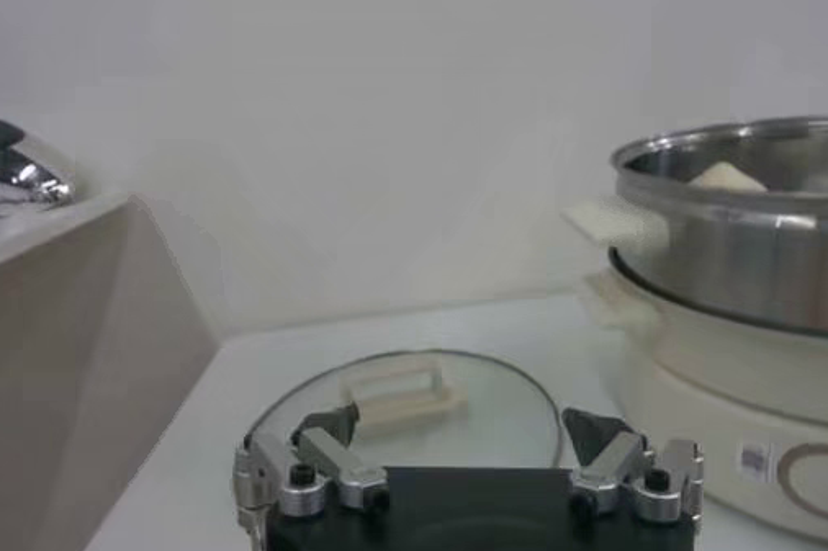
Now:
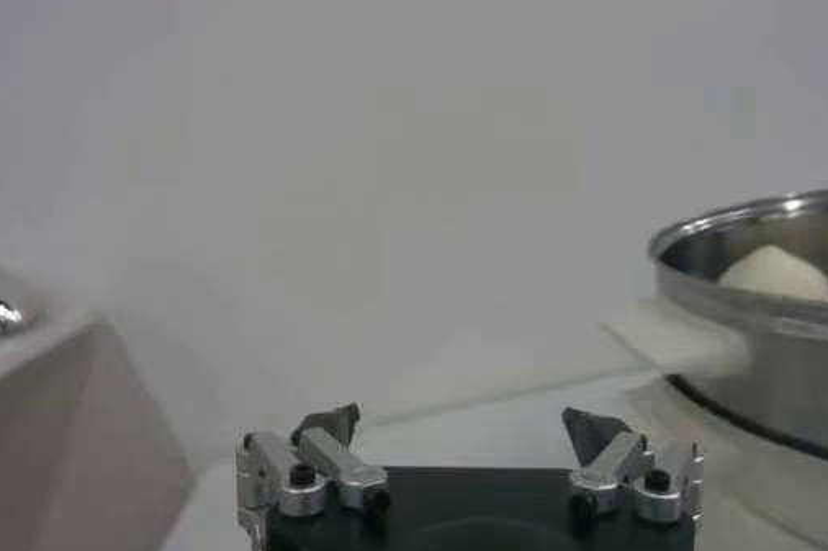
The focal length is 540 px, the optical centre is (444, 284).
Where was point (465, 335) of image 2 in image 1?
[457, 237]
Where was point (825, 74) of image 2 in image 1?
[810, 13]
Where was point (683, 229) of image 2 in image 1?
[647, 146]
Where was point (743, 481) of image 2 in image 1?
[658, 339]
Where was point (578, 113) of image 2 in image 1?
[575, 36]
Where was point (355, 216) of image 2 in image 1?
[365, 120]
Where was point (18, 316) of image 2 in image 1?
[66, 189]
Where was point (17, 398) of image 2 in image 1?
[61, 265]
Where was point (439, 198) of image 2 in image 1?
[441, 109]
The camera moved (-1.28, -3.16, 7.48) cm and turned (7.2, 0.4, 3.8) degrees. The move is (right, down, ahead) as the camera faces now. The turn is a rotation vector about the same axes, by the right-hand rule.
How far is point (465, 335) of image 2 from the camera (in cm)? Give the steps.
Match in image 1: (457, 237)
Lens distortion: small
Without the rotation = (457, 237) rotated by (-7.2, -0.4, -3.8) degrees = (452, 304)
Disparity in y = 304 - 335 = -31 px
Pixels from centre = 304 - 284 = 20 px
Depth = (focal length · move down - pixels from centre · move ahead) / disparity = (540 · (-3.16) - 20 · 7.48) / (-31) = (-1706.4 - 149.6) / (-31) = -1856 / (-31) = 59.9 cm
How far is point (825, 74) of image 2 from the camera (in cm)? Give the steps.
Match in image 1: (810, 13)
Lens distortion: small
Without the rotation = (810, 13) rotated by (-7.2, -0.4, -3.8) degrees = (769, 73)
Disparity in x = 769 - 825 = -56 px
Pixels from centre = 769 - 444 = 325 px
Depth = (focal length · move right - pixels from centre · move ahead) / disparity = (540 · (-1.28) - 325 · 7.48) / (-56) = (-691.2 - 2431) / (-56) = -3122.2 / (-56) = 55.8 cm
